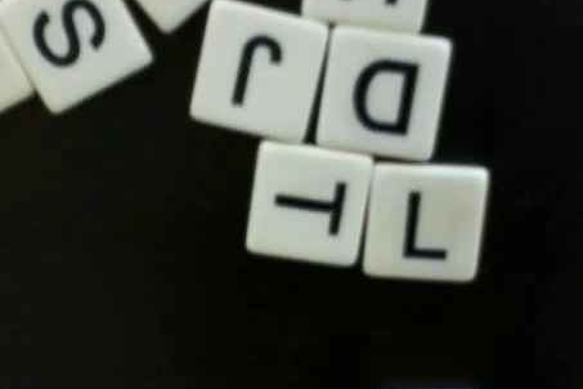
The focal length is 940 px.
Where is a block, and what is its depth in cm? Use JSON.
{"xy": [64, 13], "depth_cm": 14.7}
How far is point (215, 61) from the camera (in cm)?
14.9
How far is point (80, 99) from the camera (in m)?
0.15
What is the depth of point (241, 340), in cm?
16.6
